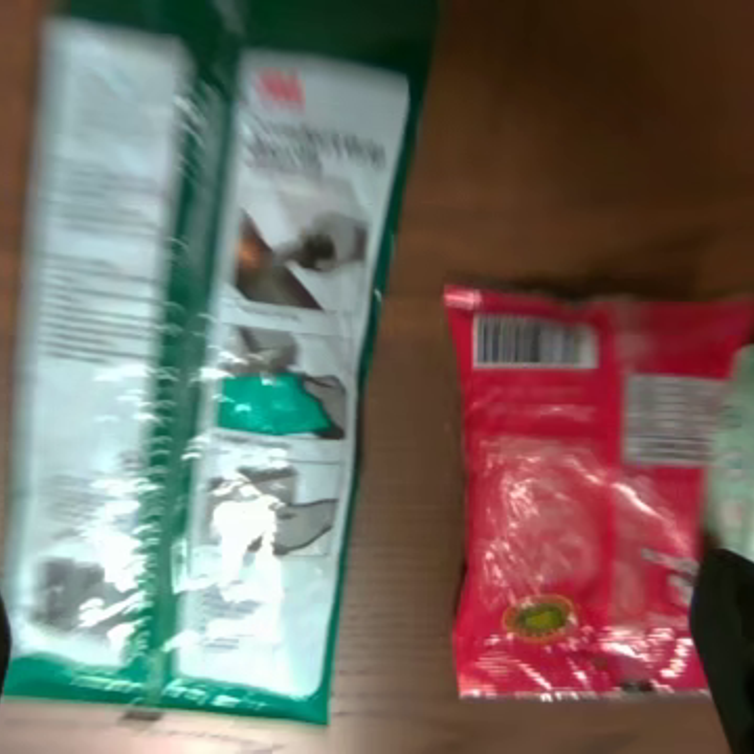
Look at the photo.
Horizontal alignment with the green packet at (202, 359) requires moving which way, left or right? left
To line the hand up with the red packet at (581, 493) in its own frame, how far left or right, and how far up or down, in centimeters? right by 8.9 cm, down by 7.0 cm
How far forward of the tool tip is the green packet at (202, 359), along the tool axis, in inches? 6.1 in
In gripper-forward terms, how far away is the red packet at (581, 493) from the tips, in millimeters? 134 mm
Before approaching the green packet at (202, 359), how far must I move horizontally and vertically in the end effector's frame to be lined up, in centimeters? left by 4.8 cm, down by 2.6 cm
